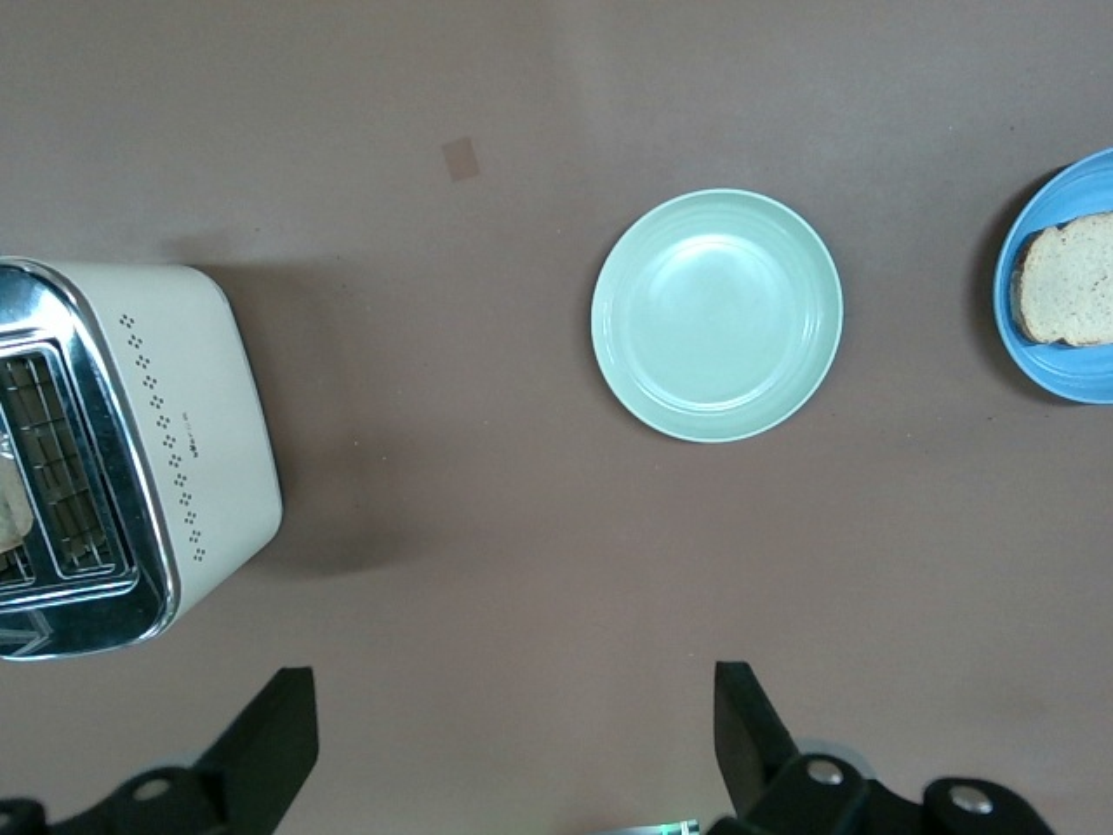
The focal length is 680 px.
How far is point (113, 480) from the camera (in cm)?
40.4
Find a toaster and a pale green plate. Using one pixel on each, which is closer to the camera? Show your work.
Toaster: at (183, 453), depth ~ 44.5 cm
Pale green plate: at (717, 313), depth ~ 54.7 cm
Comparison: 44.5 < 54.7
Closer: toaster
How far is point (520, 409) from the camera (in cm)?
57.3
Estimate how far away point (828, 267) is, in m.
0.524
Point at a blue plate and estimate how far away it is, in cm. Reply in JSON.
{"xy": [1044, 369], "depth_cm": 54.3}
